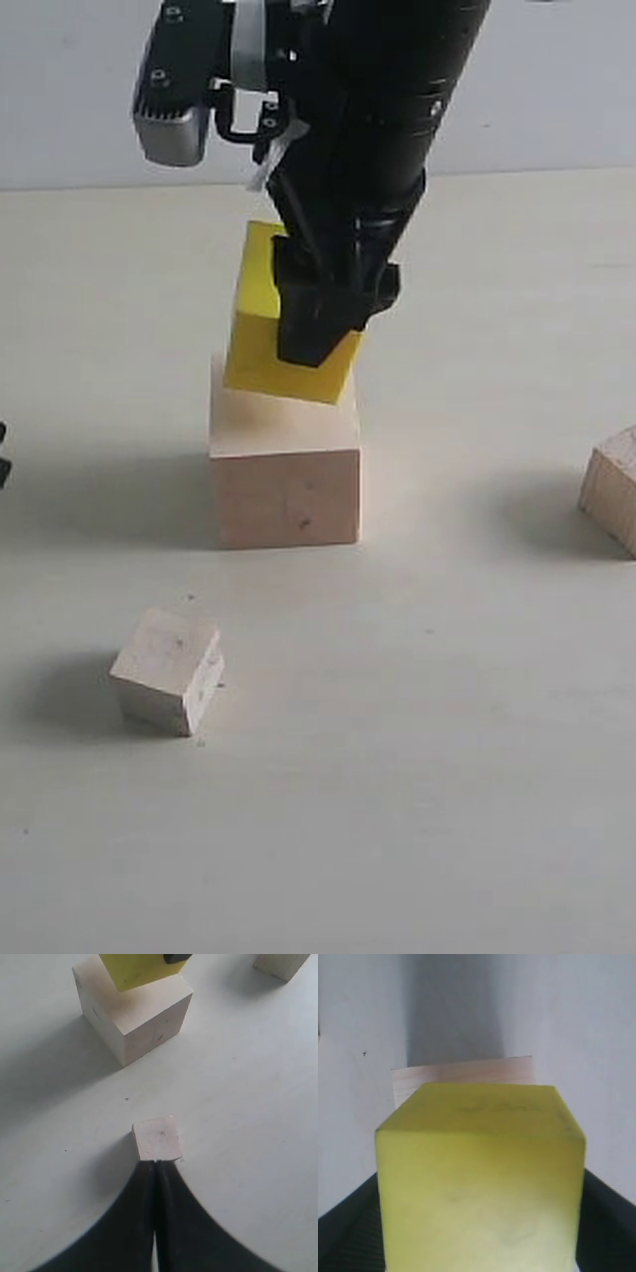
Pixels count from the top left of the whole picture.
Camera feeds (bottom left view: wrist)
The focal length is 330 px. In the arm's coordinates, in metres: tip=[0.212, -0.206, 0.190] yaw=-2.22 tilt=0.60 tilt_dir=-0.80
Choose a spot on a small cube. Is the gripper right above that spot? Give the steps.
Small cube: at (158, 1138)
Spot straight below the gripper: (135, 1180)
Error right in the image ≈ 0.019 m
Error up in the image ≈ 0.037 m
Image right, in the arm's axes = (cos(yaw), sin(yaw)) = (cos(-2.22), sin(-2.22)) = (-0.605, -0.797)
Image up, in the arm's axes = (-sin(yaw), cos(yaw)) = (0.797, -0.605)
Move = error right * image right + error up * image up = 0.019 * (-0.605, -0.797) + 0.037 * (0.797, -0.605) = (0.018, -0.038) m
Target = tip + move = (0.212, -0.206) + (0.018, -0.038) = (0.230, -0.244) m
Distance to move = sqrt(0.018^2 + (-0.038)^2) = 0.042 m
Lined up (within 0.02 m)? 0.042 >= 0.02, so no
